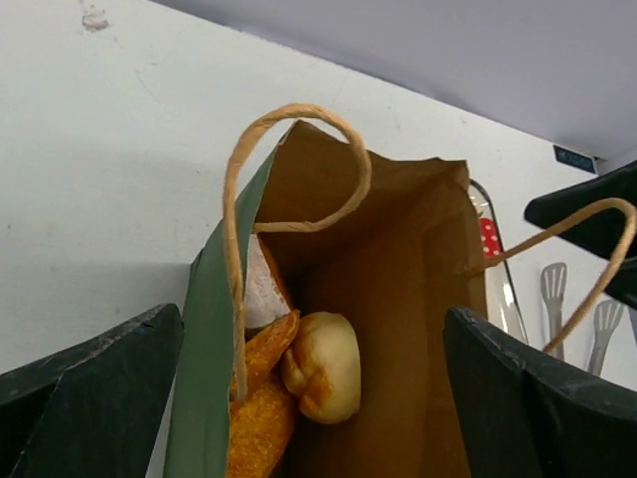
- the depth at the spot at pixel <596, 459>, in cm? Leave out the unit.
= 6.2
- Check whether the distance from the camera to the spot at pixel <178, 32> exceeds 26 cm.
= yes
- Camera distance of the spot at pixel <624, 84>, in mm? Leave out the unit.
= 691
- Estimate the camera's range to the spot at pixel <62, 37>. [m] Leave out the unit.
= 0.485
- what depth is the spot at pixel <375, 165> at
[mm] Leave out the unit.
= 282
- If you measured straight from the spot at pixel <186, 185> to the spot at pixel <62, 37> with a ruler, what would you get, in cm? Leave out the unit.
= 18.8
